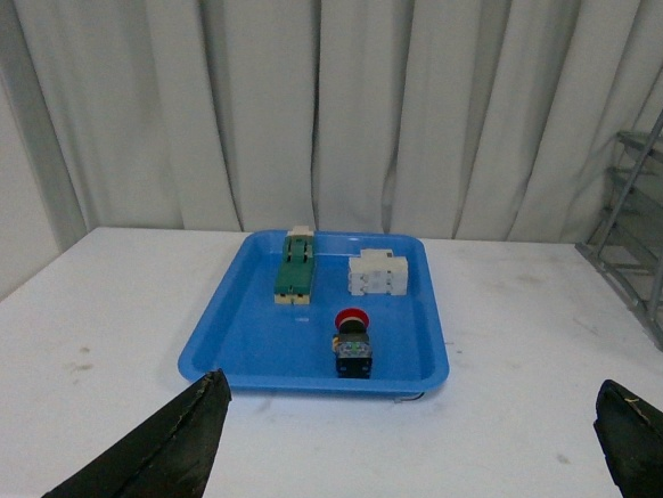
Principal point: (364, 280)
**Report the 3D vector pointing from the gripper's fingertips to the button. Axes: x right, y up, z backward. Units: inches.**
(-0.9, -1.7, -14.2)

